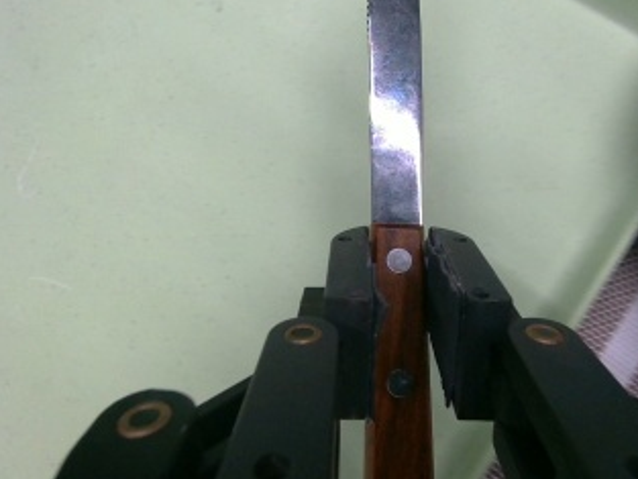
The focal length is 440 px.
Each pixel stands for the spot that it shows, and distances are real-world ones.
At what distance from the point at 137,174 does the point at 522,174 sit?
0.435ft

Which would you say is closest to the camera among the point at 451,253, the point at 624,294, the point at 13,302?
the point at 451,253

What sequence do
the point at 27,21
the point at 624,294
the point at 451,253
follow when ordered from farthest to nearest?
the point at 27,21 → the point at 624,294 → the point at 451,253

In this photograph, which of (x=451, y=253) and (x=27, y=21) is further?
(x=27, y=21)

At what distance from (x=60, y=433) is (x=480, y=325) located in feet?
0.44

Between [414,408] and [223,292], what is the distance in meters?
0.08

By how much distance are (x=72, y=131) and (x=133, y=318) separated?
0.241 feet

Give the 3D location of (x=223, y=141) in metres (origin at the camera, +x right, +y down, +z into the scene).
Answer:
(-0.033, -0.035, 0.160)

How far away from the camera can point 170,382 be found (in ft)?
0.47

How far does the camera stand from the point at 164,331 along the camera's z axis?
146mm

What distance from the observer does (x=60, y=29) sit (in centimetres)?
18.0

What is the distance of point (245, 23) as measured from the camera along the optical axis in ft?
0.56

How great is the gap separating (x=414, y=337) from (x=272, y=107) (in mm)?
105

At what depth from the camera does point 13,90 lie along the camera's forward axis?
6.90 inches

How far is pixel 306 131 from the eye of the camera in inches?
6.18

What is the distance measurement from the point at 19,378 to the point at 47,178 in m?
0.07

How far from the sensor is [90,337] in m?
0.15

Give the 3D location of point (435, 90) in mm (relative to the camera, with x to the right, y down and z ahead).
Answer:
(42, -53, 154)

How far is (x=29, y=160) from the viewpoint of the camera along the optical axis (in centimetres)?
16.7

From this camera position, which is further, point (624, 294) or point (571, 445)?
point (624, 294)

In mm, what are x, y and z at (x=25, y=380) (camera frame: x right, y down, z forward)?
(-91, 44, 148)

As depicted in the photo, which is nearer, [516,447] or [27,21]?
[516,447]

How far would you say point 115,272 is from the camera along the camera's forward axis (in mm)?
153
